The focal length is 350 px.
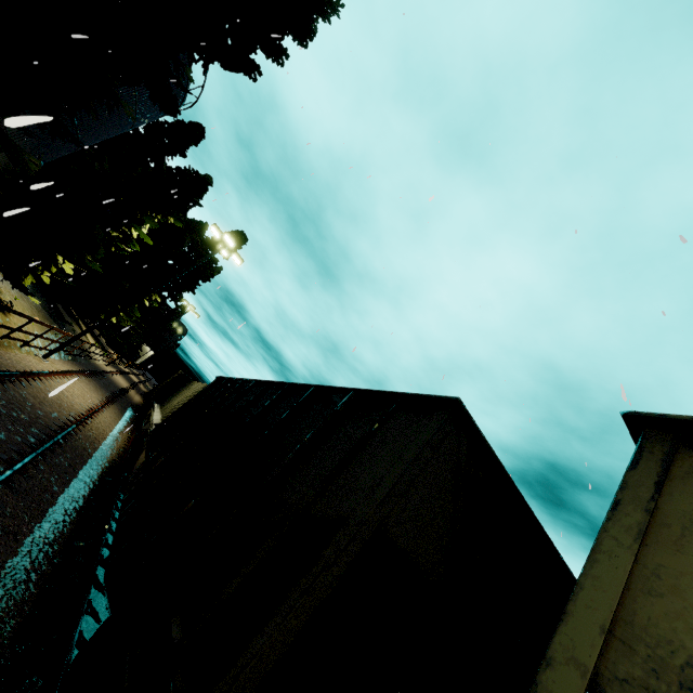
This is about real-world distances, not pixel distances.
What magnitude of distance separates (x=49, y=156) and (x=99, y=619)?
2172 cm

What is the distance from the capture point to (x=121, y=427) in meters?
17.7

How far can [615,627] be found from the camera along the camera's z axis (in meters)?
1.20

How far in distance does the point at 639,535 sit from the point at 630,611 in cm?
29

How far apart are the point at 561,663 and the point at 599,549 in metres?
0.44

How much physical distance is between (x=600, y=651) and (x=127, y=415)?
25813 millimetres

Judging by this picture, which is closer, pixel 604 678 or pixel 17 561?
pixel 604 678

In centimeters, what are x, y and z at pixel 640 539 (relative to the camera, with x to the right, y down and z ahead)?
(115, 76, 135)

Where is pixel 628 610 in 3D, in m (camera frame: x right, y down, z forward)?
(0.99, 0.93, 1.22)

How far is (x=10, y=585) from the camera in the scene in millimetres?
4438

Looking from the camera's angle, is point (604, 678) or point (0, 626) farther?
point (0, 626)

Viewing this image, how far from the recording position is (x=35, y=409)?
9484 millimetres

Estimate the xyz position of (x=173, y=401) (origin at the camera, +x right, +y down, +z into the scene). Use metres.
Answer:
(-9.42, 2.98, 18.89)

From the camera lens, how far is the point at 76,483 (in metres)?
8.36

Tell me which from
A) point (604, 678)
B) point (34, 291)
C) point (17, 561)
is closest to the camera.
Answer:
point (604, 678)

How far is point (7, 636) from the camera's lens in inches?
150

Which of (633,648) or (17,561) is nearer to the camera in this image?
(633,648)

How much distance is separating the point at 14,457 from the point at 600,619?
361 inches

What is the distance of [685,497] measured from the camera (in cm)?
139

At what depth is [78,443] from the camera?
1034 cm

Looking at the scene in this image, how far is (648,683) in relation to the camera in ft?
3.48

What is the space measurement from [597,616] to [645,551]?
12.5 inches

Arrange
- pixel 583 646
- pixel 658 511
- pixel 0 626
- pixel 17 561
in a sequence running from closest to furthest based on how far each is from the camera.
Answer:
pixel 583 646, pixel 658 511, pixel 0 626, pixel 17 561
